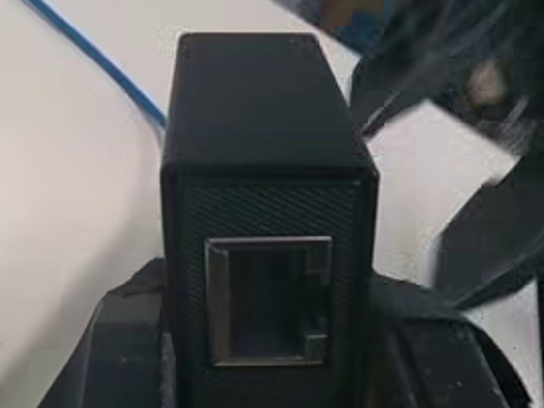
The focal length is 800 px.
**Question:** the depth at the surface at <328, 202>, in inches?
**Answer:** Looks like 2.9 in.

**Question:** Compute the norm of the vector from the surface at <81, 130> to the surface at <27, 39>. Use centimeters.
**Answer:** Around 6.8 cm.

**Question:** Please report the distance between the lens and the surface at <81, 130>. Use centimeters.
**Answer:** 34.0 cm, roughly.

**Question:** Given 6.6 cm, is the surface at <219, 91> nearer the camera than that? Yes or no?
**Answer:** No.

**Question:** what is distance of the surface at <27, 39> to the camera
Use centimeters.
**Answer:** Approximately 37.4 cm.

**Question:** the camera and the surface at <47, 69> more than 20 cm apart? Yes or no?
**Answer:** Yes.

